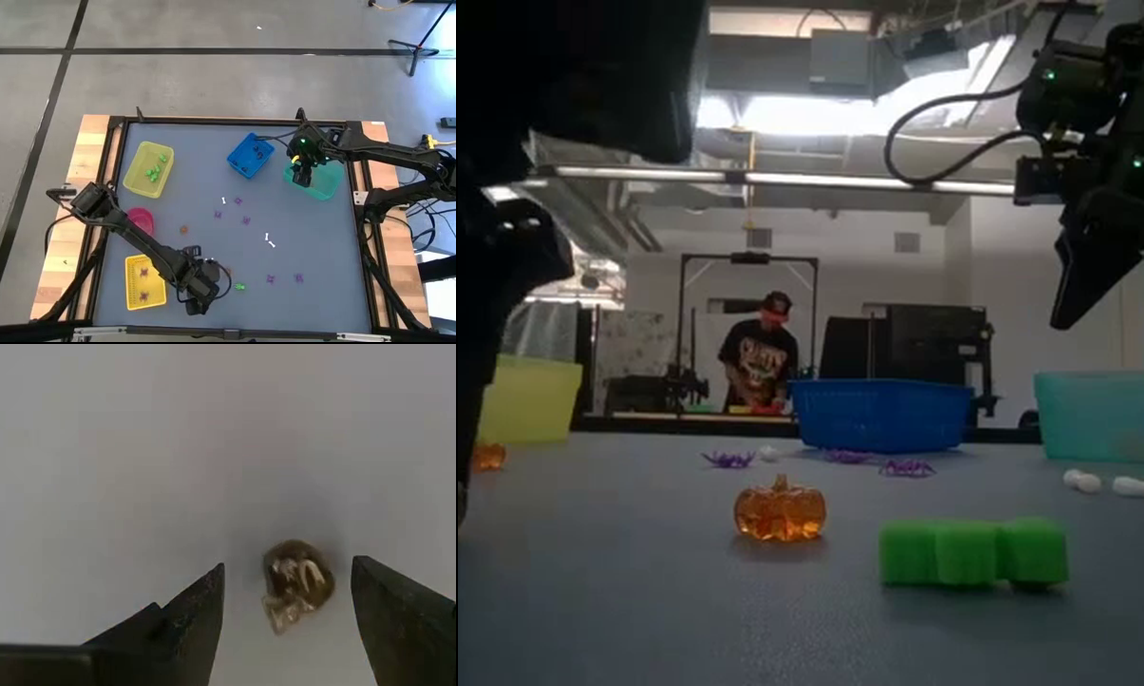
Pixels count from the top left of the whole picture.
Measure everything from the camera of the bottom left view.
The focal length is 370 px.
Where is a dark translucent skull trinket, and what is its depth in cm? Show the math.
Pixel: (296, 582)
Opposite edges: (272, 547), (309, 613)
Size in the image = √((309 − 272)² + (613 − 547)²) = 76 px
Real size ≈ 2.2 cm
Distance from the camera = focal length × real size ÷ size in the image = 370 × 2.2 ÷ 76 = 10.7 cm
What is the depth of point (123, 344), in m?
0.105
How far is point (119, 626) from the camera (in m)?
0.066
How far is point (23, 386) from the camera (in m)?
0.105
